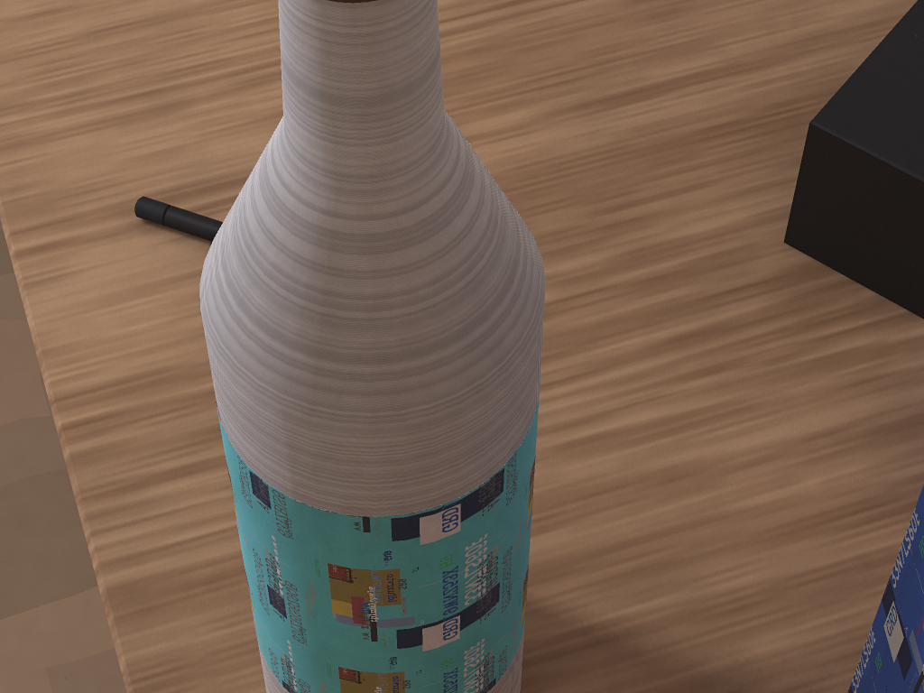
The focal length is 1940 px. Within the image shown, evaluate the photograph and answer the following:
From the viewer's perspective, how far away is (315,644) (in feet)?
1.61

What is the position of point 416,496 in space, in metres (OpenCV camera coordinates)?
(-0.010, 0.033, 0.429)

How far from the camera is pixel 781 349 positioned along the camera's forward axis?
2.122ft

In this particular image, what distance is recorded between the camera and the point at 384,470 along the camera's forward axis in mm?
418

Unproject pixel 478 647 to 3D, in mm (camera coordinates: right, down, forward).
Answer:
(4, 78, 502)

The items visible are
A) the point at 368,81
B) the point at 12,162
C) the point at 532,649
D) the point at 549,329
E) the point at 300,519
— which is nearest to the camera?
the point at 368,81

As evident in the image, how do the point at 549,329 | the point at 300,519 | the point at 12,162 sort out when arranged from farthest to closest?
1. the point at 12,162
2. the point at 549,329
3. the point at 300,519

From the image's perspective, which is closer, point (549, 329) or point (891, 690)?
point (891, 690)

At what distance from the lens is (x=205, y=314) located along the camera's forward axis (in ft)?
1.38

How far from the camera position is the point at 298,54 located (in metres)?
0.35

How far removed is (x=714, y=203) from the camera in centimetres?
68.5

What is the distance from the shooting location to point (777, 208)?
683 millimetres

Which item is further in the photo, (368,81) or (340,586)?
(340,586)

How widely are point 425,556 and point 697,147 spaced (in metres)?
0.29

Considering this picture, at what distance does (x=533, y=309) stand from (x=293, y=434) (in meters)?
0.06

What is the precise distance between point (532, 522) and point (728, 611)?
0.07 meters

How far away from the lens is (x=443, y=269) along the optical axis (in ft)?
1.28

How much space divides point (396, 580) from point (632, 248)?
24.5cm

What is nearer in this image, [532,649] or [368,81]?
[368,81]

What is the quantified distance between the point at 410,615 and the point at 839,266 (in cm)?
25.6

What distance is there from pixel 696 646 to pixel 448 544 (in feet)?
0.51

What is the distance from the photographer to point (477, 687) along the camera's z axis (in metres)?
0.52

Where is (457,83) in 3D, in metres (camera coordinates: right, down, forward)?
(-0.002, -0.097, 0.719)
